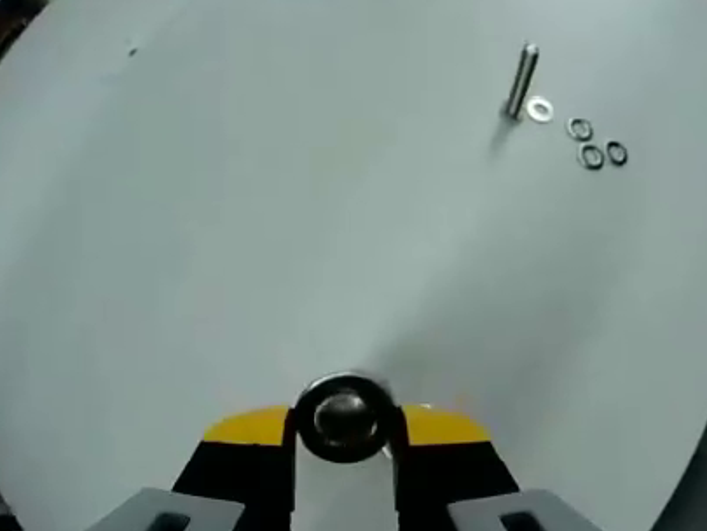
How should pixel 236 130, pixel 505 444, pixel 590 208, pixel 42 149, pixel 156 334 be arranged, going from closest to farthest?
1. pixel 505 444
2. pixel 590 208
3. pixel 156 334
4. pixel 236 130
5. pixel 42 149

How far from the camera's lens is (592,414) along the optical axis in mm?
162

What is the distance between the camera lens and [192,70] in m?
0.266

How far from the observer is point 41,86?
331mm

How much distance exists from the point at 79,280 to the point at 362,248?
0.222 metres

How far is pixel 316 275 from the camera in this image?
205mm

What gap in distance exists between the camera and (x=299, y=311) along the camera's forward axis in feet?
0.660

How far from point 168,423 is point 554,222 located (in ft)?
0.858

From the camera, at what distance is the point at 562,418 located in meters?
0.165

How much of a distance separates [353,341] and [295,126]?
0.143 meters

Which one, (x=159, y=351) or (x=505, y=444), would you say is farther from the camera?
(x=159, y=351)

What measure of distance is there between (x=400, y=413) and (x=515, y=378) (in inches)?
4.09

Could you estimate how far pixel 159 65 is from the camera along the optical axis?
278mm

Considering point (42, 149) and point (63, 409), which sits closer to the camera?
point (63, 409)

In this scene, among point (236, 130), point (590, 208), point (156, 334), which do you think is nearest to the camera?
point (590, 208)

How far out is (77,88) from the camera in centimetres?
30.2

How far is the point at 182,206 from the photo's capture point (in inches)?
9.07

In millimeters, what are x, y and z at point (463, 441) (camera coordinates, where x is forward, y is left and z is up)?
(84, -28, -45)

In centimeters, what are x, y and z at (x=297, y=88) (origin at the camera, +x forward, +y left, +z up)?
(24.1, 3.9, 12.6)

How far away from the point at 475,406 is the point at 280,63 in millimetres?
267

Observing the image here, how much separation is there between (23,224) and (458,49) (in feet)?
1.417

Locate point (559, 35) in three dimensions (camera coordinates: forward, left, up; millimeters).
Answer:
(223, -170, 182)

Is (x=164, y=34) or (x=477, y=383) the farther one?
(x=164, y=34)
